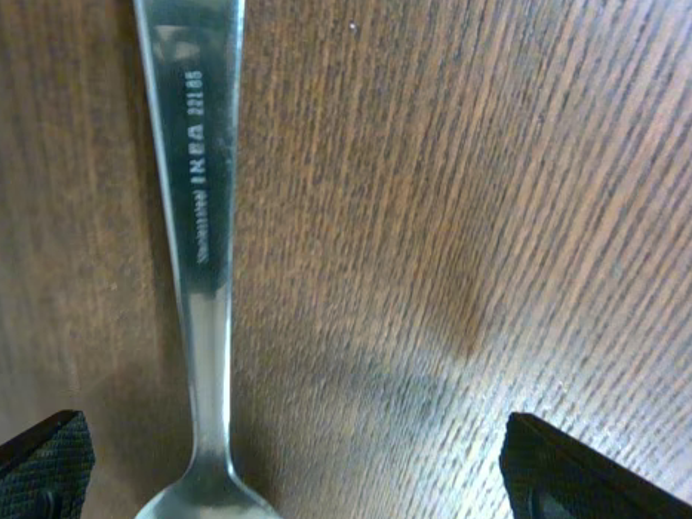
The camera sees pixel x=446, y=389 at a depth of 11.0 centimeters.
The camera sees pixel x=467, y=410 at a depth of 11.4 centimeters.
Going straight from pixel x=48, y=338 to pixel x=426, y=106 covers 9.1 centimeters.
